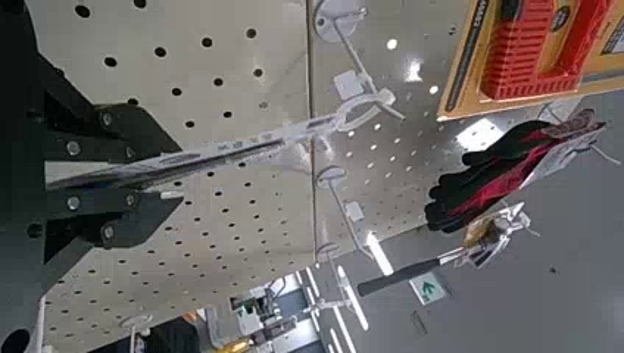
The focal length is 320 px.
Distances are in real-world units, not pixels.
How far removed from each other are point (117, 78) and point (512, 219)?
0.545m

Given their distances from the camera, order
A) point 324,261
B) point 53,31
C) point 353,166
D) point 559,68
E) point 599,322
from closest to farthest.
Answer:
point 53,31 → point 559,68 → point 353,166 → point 324,261 → point 599,322

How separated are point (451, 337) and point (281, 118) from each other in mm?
2621

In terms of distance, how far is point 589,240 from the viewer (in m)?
1.520

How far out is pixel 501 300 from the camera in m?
1.955

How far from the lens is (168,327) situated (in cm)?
145.2

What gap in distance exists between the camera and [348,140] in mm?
321

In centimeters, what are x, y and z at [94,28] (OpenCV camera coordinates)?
(-12.1, -8.4, 17.5)

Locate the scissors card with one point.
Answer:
(250, 144)

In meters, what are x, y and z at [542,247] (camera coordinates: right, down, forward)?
(1.235, 0.367, 1.713)

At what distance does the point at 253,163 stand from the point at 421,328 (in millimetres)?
2821

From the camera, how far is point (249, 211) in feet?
1.133

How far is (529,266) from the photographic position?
1786 mm

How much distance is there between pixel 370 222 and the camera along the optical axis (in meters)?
0.473

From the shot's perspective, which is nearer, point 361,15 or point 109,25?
point 109,25

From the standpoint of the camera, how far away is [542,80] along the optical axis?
0.204m

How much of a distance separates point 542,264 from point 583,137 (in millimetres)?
1719
